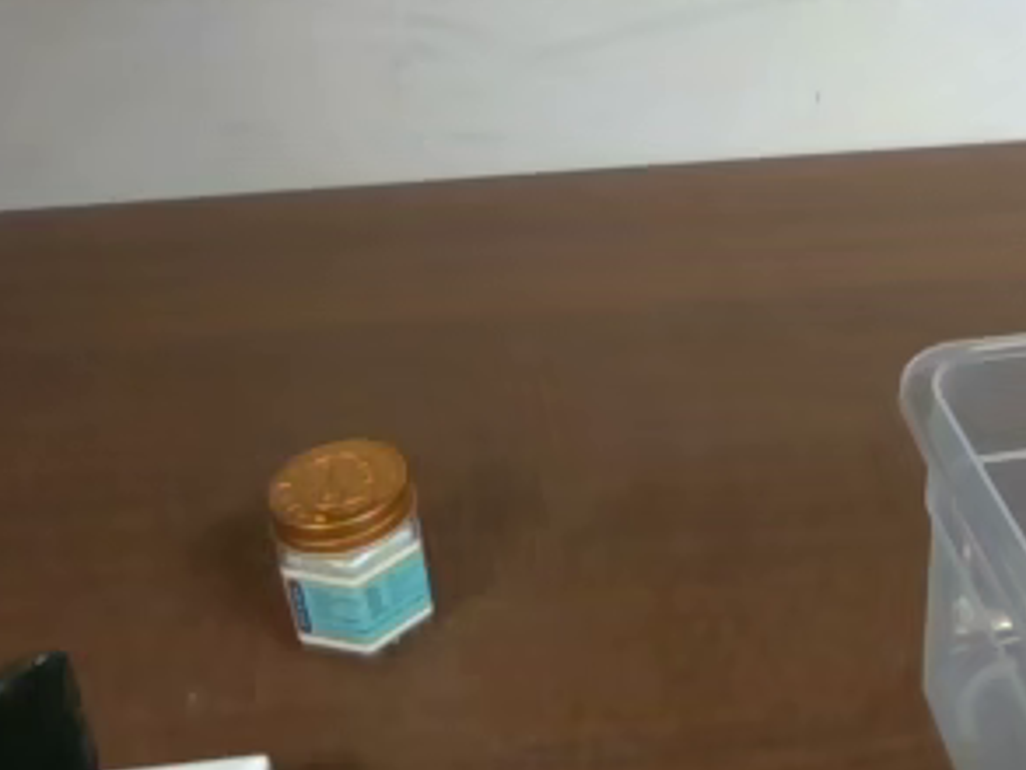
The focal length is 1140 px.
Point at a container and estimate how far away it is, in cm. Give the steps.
Position in the image: (341, 495)
Edges: (332, 446), (366, 653)
Apparent span = sqrt((366 - 332)^2 + (653 - 446)^2) = 210 px
Physical span: about 5.9 cm
Depth = focal length * physical span / apparent span = 1140 * 5.9 / 210 = 32.0 cm
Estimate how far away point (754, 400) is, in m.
0.43
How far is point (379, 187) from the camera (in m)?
0.62
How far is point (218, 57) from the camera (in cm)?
58.3
